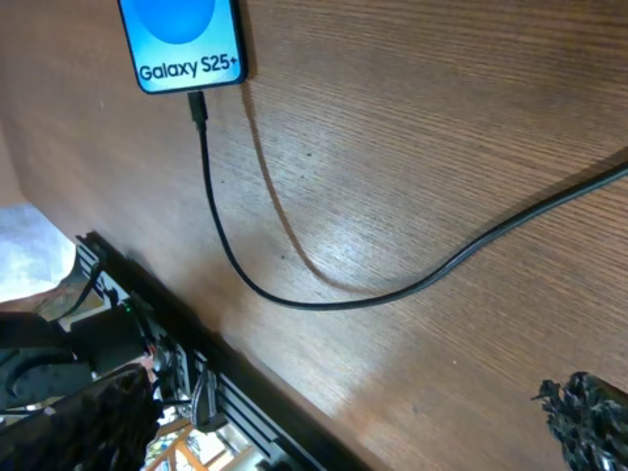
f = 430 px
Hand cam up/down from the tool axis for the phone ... up
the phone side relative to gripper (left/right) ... left
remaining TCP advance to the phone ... 23.1 centimetres
